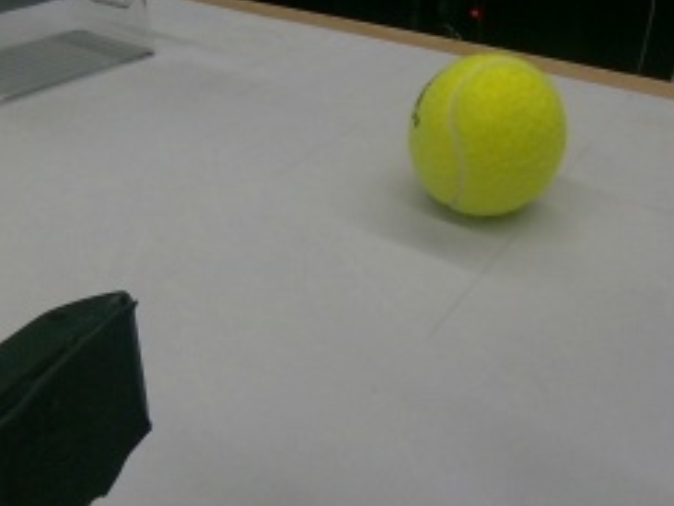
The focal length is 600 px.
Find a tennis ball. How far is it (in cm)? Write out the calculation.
Location: (487, 142)
Opposite edges: (487, 53), (487, 214)
Apparent size = 214 - 53 = 161 px
True size ≈ 6.2 cm
Depth = focal length * true size / apparent size = 600 * 6.2 / 161 = 23.1 cm
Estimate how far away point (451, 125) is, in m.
0.227
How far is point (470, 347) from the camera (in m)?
0.203
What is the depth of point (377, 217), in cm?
26.6
